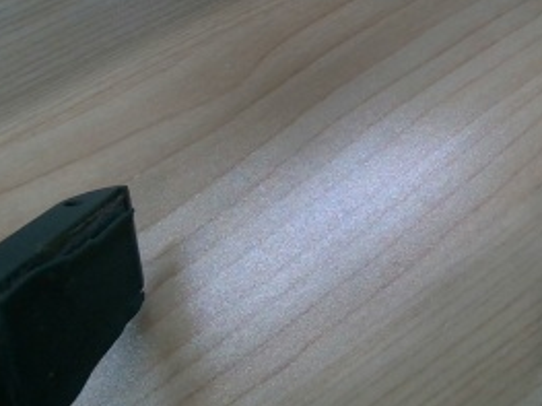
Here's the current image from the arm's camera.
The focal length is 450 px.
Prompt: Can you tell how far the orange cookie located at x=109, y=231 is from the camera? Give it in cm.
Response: I can't tell, because I don't see any orange cookie.

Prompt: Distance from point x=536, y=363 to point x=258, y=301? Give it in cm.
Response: 6.3 centimeters.

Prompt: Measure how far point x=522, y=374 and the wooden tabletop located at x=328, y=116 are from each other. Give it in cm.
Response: 7.8 centimeters.

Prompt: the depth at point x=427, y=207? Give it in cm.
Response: 10.7 centimeters.

